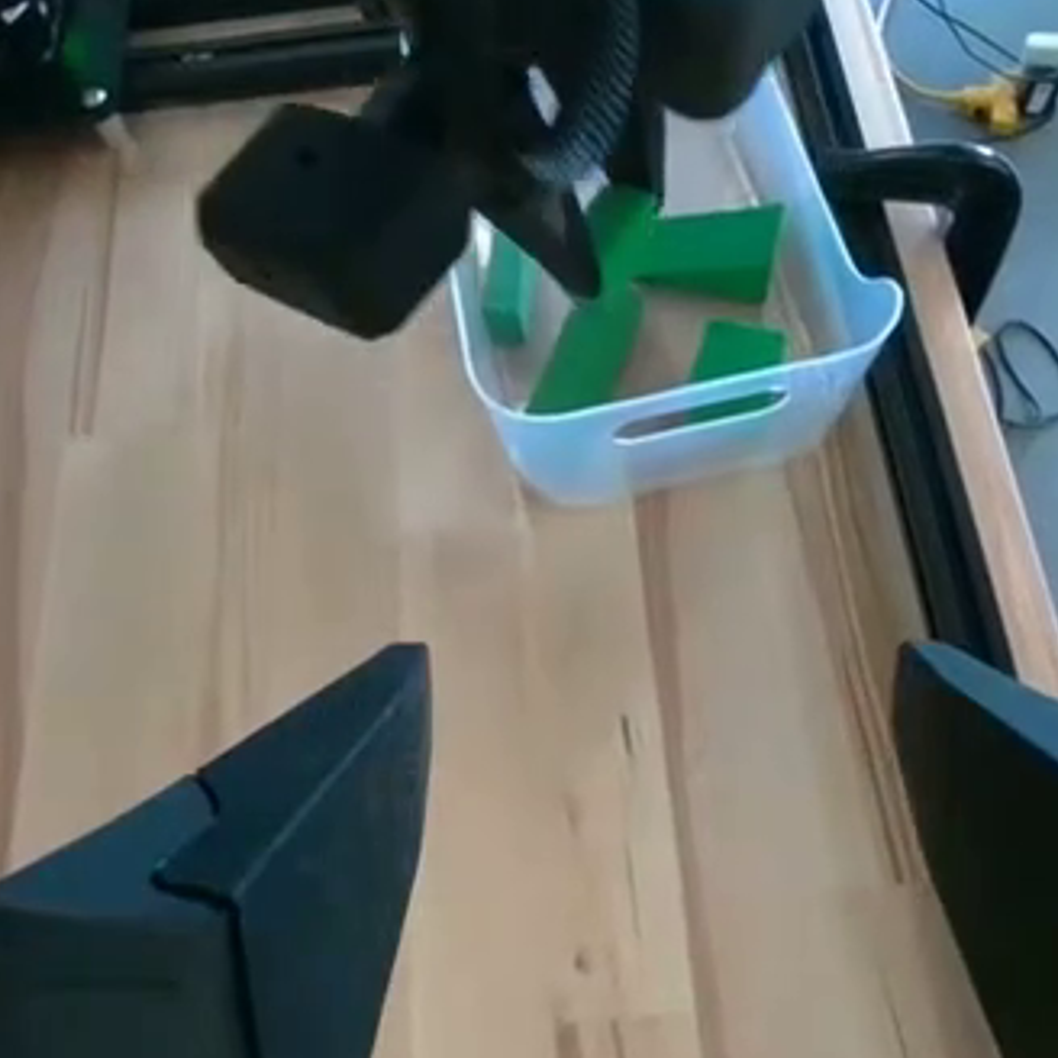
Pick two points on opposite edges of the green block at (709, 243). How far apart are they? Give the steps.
Real size: about 3.4 cm
Edge pixels: (701, 295), (715, 212)
Size in pixels = sqrt((715 - 701)^2 + (295 - 212)^2) = 84 px
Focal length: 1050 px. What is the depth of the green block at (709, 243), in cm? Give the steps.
Depth = focal length * real size / size in pixels = 1050 * 3.4 / 84 = 42.5 cm
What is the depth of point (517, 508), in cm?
39.4
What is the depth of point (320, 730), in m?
0.083
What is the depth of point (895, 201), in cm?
41.9
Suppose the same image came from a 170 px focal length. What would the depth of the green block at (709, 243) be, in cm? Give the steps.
Depth = focal length * real size / size in pixels = 170 * 3.4 / 84 = 6.9 cm
